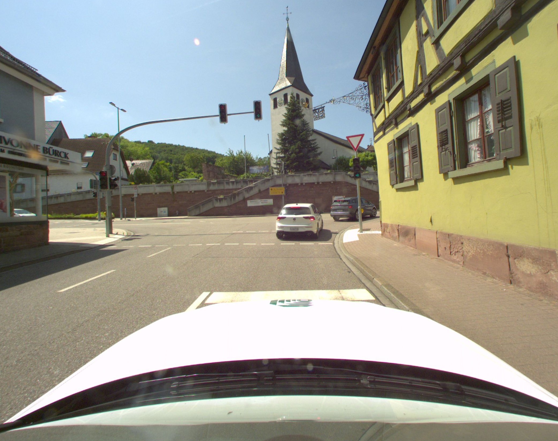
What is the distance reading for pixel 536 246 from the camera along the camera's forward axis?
338 cm

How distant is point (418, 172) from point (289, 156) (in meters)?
34.5

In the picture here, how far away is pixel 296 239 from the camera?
10.7m

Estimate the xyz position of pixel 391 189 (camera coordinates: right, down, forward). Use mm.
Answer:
(3691, -1017, 8275)

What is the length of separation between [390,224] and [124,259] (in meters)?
8.34

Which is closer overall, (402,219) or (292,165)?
(402,219)

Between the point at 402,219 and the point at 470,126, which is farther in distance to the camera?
the point at 402,219

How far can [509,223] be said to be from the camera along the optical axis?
3.80 metres

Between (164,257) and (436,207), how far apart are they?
24.4 ft

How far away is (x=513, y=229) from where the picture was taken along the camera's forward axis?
3748mm

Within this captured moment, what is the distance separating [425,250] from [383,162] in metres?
3.63

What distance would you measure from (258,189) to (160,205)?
49.4 feet

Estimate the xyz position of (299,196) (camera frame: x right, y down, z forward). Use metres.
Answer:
(2.77, -3.28, 34.97)

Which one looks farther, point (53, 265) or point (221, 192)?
point (221, 192)

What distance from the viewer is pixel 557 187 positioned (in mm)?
3035

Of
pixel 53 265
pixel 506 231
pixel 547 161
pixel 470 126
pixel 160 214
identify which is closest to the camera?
pixel 547 161

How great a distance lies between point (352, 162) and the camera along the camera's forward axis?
133 feet

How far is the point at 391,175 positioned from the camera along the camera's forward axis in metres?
8.09

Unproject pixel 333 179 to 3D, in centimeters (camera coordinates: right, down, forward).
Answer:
(736, -552, 3415)

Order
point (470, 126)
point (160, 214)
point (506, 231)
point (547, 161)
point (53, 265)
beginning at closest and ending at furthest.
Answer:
point (547, 161), point (506, 231), point (470, 126), point (53, 265), point (160, 214)

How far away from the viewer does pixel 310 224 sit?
10157 millimetres

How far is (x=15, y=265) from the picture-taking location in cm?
732

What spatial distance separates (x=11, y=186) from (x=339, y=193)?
3085 centimetres
